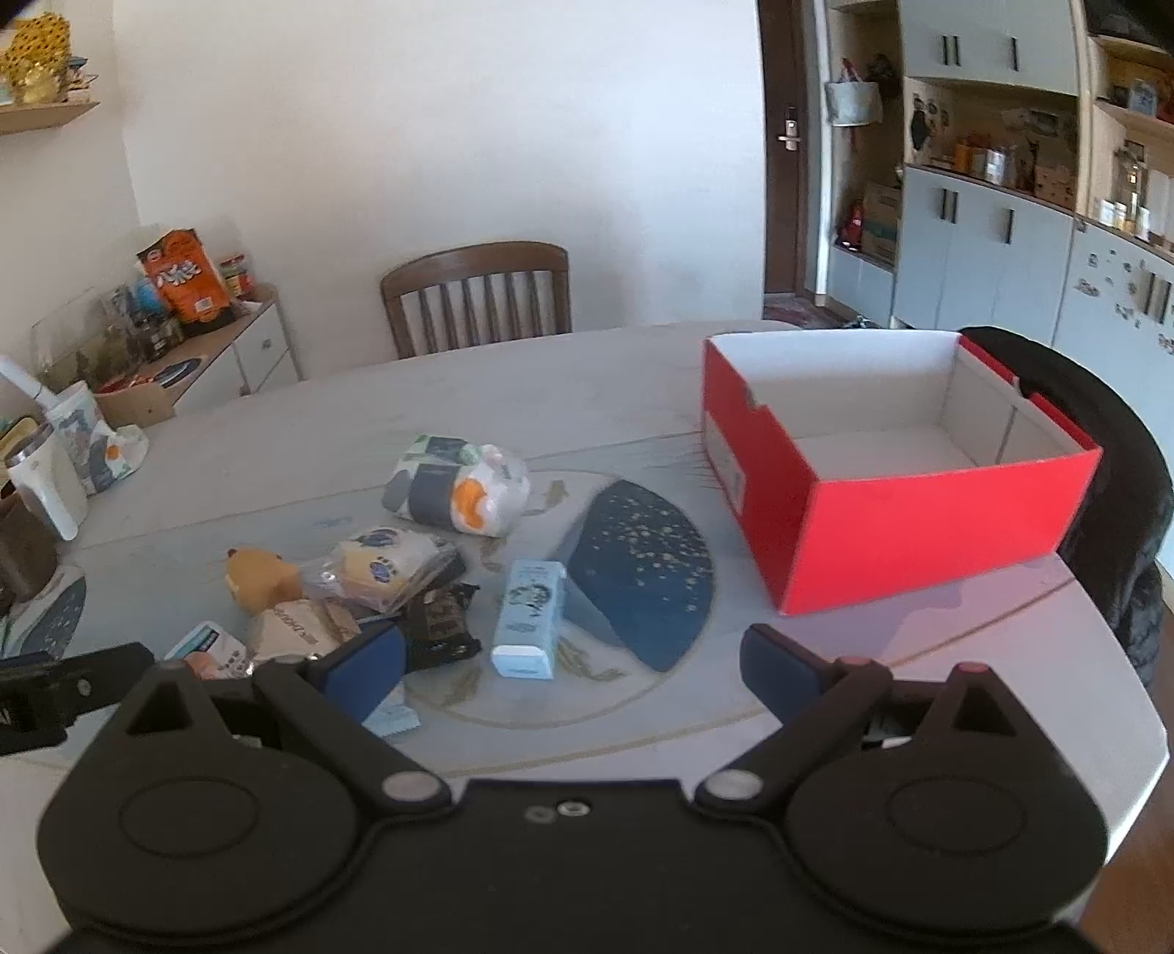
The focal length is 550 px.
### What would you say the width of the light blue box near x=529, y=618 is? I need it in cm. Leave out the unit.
4

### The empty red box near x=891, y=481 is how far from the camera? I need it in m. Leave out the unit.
0.26

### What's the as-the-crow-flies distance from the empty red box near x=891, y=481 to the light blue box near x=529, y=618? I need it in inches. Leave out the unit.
9

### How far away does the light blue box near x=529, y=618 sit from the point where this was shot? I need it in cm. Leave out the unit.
31

